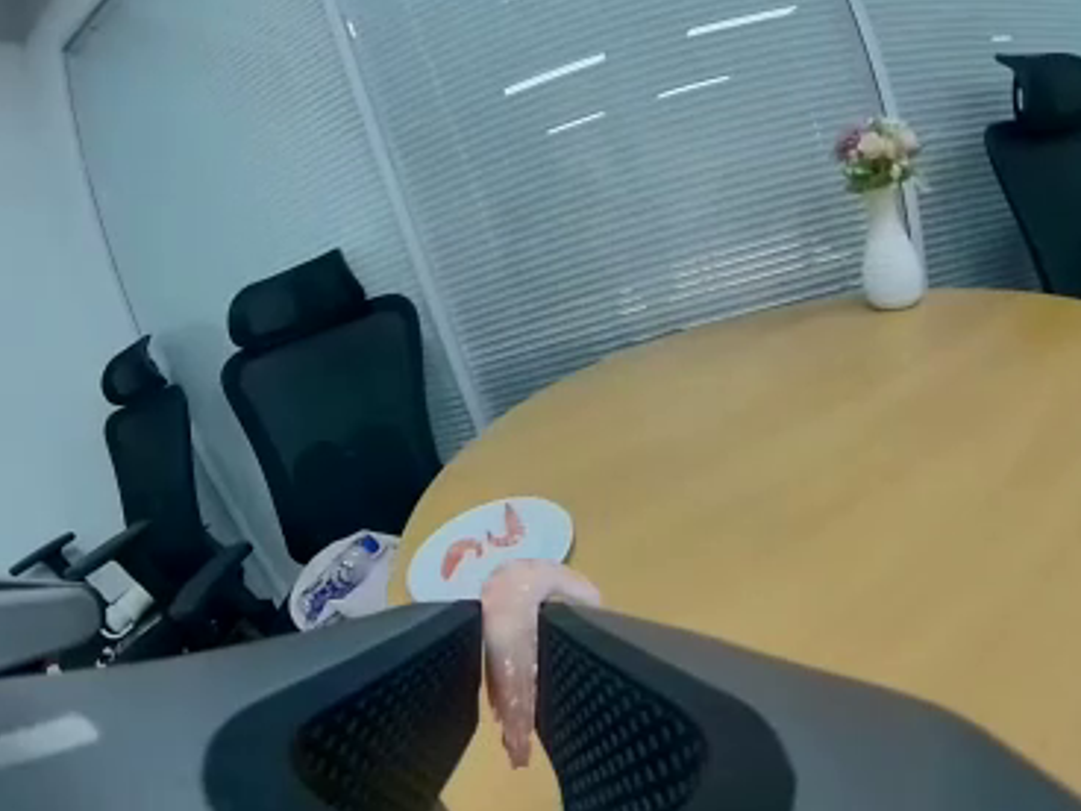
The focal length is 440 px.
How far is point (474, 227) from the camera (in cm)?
92.6
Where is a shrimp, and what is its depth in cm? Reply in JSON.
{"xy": [515, 703], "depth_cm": 9.6}
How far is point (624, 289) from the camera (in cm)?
90.1
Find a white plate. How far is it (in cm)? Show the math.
Location: (547, 527)
Endpoints: (408, 583), (564, 513)
Size in the image = sqrt((564 - 408)^2 + (583 - 513)^2) = 171 px
Real size ≈ 15.1 cm
Depth = focal length * real size / size in the image = 440 * 15.1 / 171 = 38.9 cm
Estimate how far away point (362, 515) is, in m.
0.970
